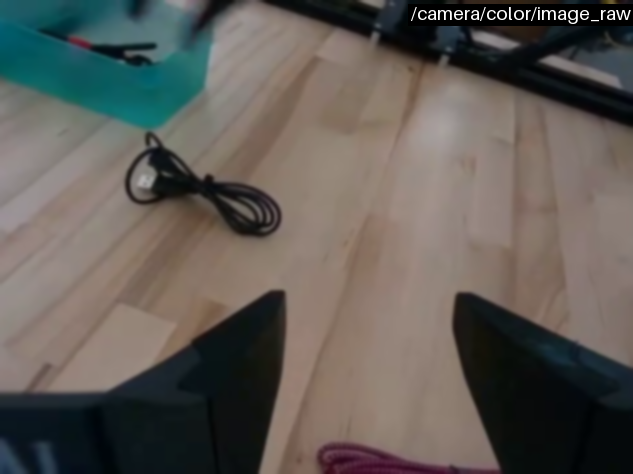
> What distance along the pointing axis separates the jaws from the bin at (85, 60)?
~29.2 cm
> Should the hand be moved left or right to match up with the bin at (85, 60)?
Left
